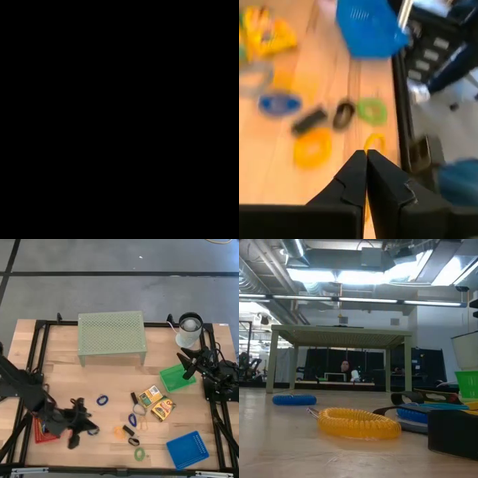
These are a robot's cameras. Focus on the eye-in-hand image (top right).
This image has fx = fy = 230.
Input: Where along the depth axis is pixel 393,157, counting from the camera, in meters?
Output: Measured from the camera, pixel 393,157 is 0.355 m away.
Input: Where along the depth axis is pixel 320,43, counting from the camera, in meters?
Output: Measured from the camera, pixel 320,43 is 0.435 m away.
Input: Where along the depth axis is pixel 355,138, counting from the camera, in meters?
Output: Measured from the camera, pixel 355,138 is 0.346 m away.
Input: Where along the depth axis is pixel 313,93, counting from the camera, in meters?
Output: Measured from the camera, pixel 313,93 is 0.361 m away.
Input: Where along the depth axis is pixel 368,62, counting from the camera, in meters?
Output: Measured from the camera, pixel 368,62 is 0.459 m away.
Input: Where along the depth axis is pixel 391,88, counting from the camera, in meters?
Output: Measured from the camera, pixel 391,88 is 0.444 m away.
